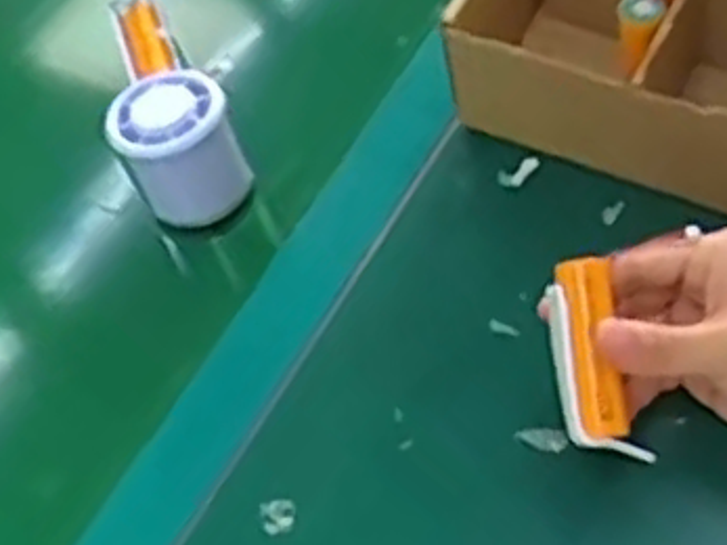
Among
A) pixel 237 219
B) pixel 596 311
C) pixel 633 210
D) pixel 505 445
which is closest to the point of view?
pixel 596 311

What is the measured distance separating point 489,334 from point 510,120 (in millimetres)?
111

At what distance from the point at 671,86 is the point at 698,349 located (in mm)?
215

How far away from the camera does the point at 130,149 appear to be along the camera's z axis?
1.957ft

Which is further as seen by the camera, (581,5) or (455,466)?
(581,5)

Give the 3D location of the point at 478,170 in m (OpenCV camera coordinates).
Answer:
(0.059, -0.051, 0.615)

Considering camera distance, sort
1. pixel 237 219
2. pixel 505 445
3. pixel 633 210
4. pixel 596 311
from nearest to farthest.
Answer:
pixel 596 311 → pixel 505 445 → pixel 633 210 → pixel 237 219

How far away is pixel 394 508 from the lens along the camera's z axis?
53.1 cm

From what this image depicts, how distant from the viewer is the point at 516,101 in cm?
58.3

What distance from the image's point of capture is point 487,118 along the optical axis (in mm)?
611

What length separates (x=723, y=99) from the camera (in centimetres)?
62.7

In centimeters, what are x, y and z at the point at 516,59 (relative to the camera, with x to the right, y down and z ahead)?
(7.1, -9.8, 56.1)

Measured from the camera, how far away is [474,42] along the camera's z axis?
565 mm

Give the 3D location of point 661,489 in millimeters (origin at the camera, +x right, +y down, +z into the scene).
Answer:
(128, 94, 514)

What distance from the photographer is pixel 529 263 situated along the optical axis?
1.908ft

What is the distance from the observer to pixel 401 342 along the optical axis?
562 mm

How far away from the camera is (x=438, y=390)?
1.801ft

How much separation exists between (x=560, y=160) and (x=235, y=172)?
16.3cm

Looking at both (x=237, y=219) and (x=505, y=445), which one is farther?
(x=237, y=219)

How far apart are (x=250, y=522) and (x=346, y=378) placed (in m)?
0.076

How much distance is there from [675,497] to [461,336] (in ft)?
0.400
